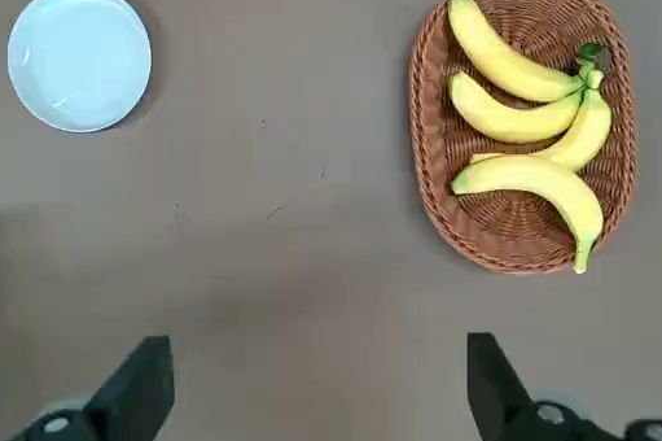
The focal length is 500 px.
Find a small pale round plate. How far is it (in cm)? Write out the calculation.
Location: (79, 56)
Edges: (26, 5), (131, 110)
Apparent size = sqrt((131 - 26)^2 + (110 - 5)^2) = 148 px
Actual size: about 18.8 cm
Distance = focal length * actual size / apparent size = 500 * 18.8 / 148 = 63.5 cm
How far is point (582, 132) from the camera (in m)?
0.57
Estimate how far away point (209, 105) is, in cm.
64.4
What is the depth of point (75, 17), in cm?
64.2
